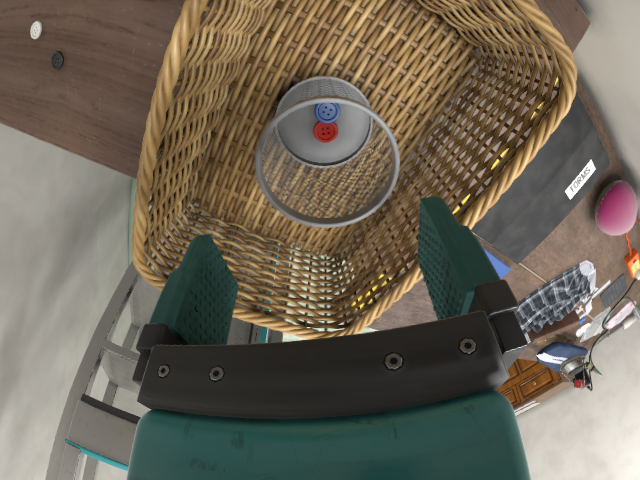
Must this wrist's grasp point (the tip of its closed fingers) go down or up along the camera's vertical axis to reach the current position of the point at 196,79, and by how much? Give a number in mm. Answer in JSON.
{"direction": "up", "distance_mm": 104}

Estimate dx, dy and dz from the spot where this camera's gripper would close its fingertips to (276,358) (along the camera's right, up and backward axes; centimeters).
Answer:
(-1.0, -2.5, 6.7)

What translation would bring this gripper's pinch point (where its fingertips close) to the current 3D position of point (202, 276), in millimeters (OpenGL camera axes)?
(-49, -12, 19)

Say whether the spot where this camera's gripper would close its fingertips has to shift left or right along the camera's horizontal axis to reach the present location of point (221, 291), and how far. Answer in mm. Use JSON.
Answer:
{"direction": "left", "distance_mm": 46}

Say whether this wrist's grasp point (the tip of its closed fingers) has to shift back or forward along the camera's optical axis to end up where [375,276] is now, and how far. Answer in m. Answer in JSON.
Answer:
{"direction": "forward", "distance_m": 0.126}

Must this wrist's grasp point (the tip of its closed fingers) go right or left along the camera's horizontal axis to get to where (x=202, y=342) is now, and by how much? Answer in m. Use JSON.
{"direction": "left", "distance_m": 0.046}

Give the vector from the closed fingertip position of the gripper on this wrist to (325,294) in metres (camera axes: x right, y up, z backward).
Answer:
(0.007, -0.055, -0.167)

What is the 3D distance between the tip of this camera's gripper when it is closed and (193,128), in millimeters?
137

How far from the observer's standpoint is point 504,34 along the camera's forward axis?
0.413ft

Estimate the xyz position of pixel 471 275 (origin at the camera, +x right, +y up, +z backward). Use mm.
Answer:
(46, -11, -78)

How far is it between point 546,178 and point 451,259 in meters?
0.48

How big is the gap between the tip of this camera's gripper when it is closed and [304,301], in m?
0.16

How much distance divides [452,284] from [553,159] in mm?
478

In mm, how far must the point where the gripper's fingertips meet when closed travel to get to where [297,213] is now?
54

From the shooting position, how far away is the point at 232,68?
0.19m

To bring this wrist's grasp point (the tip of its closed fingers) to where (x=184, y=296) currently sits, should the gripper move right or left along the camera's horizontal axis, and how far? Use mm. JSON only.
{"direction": "left", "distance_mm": 50}

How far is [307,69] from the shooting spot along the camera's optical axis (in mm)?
201

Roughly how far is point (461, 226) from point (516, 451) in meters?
0.08

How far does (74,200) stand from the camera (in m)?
0.68

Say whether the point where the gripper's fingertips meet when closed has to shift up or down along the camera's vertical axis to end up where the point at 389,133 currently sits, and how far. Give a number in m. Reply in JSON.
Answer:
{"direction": "up", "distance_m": 0.060}
